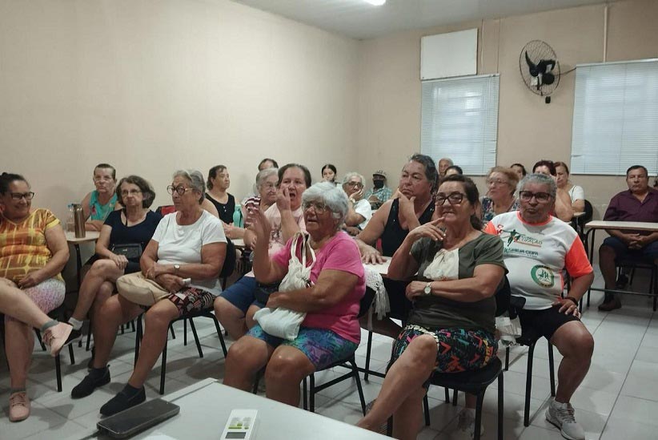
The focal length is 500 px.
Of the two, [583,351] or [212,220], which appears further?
[212,220]

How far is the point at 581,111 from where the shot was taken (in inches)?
247

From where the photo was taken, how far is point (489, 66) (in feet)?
22.4

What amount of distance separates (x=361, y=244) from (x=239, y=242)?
1138mm

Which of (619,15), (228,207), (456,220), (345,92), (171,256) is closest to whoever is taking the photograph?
(456,220)

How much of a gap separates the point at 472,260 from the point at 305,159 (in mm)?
5192

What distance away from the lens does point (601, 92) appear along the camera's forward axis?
6.13 metres

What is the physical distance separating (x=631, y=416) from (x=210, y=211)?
124 inches

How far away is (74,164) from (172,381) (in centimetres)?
247

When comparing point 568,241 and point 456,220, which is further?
point 568,241

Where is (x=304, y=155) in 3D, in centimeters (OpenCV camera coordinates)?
(-34, -90, 705)

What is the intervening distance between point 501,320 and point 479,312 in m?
0.24

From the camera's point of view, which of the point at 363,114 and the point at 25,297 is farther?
the point at 363,114

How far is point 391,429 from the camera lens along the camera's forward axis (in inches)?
76.4

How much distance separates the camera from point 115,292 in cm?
340

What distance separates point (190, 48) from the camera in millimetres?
5340

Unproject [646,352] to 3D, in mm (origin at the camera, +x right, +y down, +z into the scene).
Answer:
(2170, 903, 3420)

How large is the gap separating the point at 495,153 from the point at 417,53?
191cm

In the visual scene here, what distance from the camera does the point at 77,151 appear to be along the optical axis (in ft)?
14.6

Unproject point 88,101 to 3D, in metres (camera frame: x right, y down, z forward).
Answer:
(-2.17, -1.07, 4.52)

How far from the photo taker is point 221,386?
1.51m

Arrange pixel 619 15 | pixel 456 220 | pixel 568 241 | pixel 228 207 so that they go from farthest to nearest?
pixel 619 15
pixel 228 207
pixel 568 241
pixel 456 220

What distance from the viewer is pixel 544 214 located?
255cm
